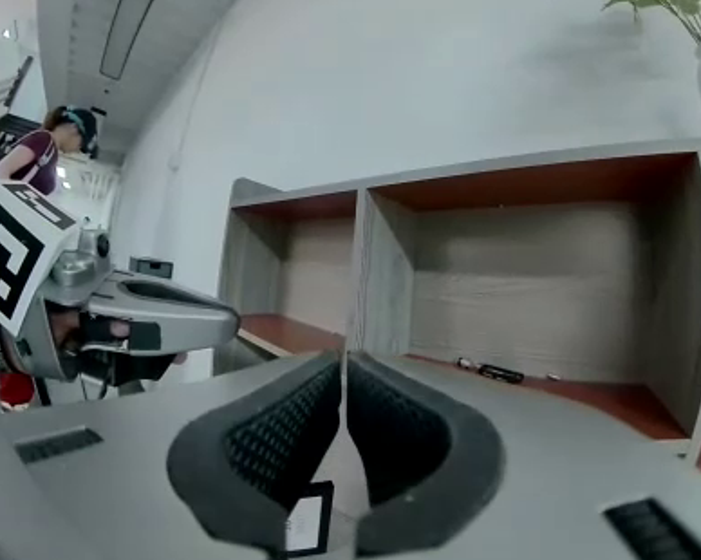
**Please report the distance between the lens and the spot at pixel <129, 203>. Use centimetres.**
229.9cm

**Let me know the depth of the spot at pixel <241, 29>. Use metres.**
0.998m

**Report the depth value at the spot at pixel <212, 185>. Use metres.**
0.910m

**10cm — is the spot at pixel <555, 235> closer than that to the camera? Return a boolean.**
False

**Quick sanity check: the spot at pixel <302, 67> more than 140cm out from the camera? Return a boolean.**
False

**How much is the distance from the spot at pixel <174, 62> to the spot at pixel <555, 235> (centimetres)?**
317.2cm

